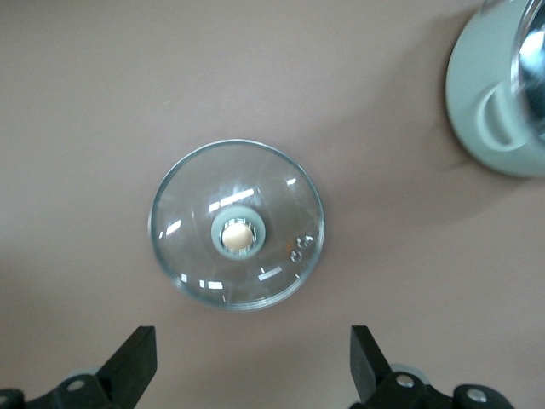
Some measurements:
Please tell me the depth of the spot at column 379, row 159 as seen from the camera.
45.8 cm

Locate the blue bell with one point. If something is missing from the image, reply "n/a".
n/a

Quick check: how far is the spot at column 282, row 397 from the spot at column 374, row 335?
16.9 cm

